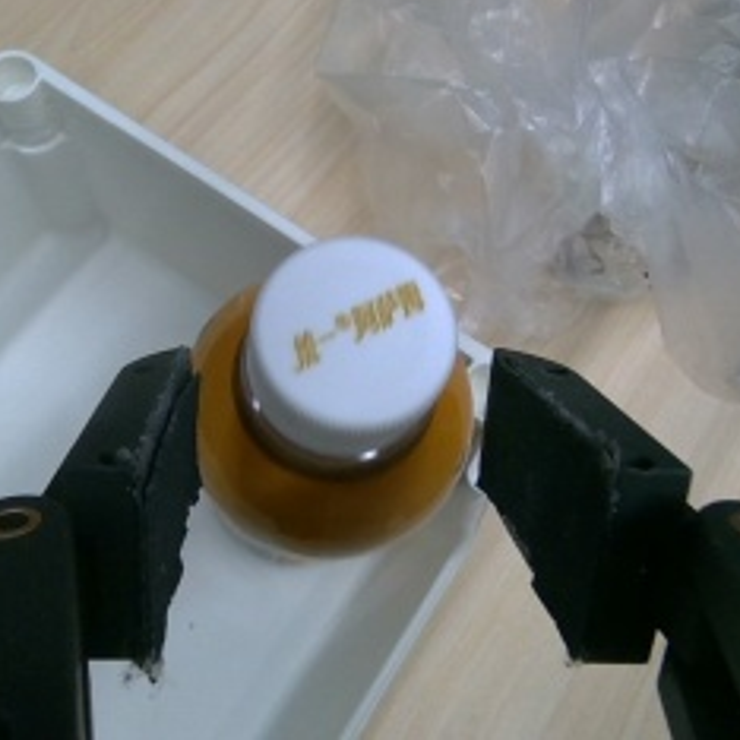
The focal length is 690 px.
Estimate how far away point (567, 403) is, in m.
0.084
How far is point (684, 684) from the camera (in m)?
0.068
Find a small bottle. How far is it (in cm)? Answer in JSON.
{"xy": [333, 403], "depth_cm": 9.4}
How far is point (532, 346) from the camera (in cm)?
27.5
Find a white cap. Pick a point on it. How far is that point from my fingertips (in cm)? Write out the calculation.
Where the fingertips would meet: pixel (340, 406), depth ≈ 11.4 cm
White cap: pixel (352, 336), depth ≈ 9.6 cm
Ahead = object depth − fingertip depth = 9.6 − 11.4 = -1.8 cm
Right of the fingertips ≈ 0.0 cm
Down from the fingertips ≈ -1.1 cm
Straight-line distance = √(ahead² + right² + down²) = √((-1.8)² + 0.0² + (-1.1)²) = 2.1 cm
